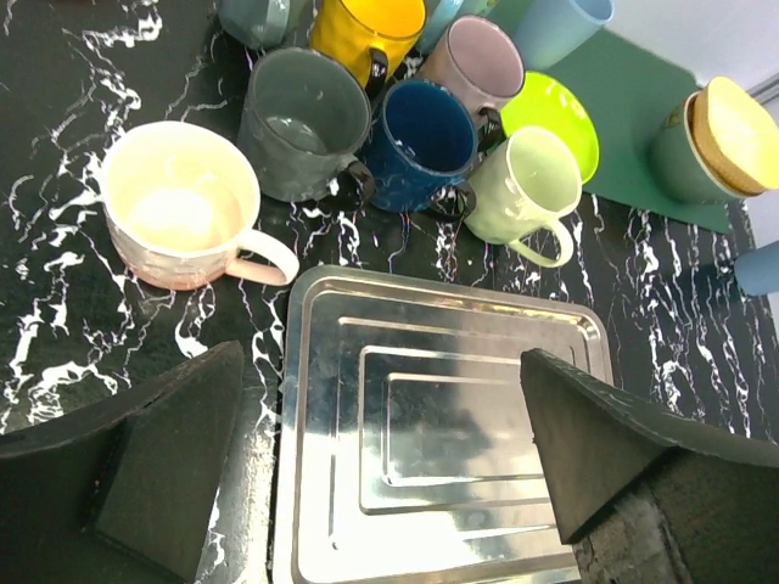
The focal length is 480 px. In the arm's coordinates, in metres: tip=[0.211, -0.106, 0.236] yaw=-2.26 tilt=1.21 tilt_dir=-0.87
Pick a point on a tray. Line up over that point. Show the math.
Tray: pixel (412, 477)
Where the gripper would land: (254, 406)
Error right in the picture ≈ 0.131 m
Error up in the picture ≈ -0.052 m
Picture right, in the arm's axes = (cos(yaw), sin(yaw)) = (cos(-2.26), sin(-2.26)) = (-0.636, -0.772)
Picture up, in the arm's axes = (-sin(yaw), cos(yaw)) = (0.772, -0.636)
Move = error right · picture right + error up · picture up = 0.131 · (-0.636, -0.772) + (-0.052) · (0.772, -0.636) = (-0.123, -0.068) m
Target = tip + move = (0.211, -0.106) + (-0.123, -0.068) = (0.088, -0.174) m
Distance to move = √((-0.123)² + (-0.068)²) = 0.141 m
Already lined up (within 0.02 m)? 0.141 ≥ 0.02, so no
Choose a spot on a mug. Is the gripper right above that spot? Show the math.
Mug: pixel (179, 189)
Where the gripper would land: (254, 406)
Error right in the picture ≈ -0.071 m
Error up in the picture ≈ 0.149 m
Picture right, in the arm's axes = (cos(yaw), sin(yaw)) = (cos(-2.26), sin(-2.26)) = (-0.636, -0.772)
Picture up, in the arm's axes = (-sin(yaw), cos(yaw)) = (0.772, -0.636)
Move = error right · picture right + error up · picture up = -0.071 · (-0.636, -0.772) + 0.149 · (0.772, -0.636) = (0.160, -0.040) m
Target = tip + move = (0.211, -0.106) + (0.160, -0.040) = (0.371, -0.146) m
Distance to move = √(0.160² + (-0.040)²) = 0.165 m
Lined up (within 0.02 m)? 0.165 ≥ 0.02, so no
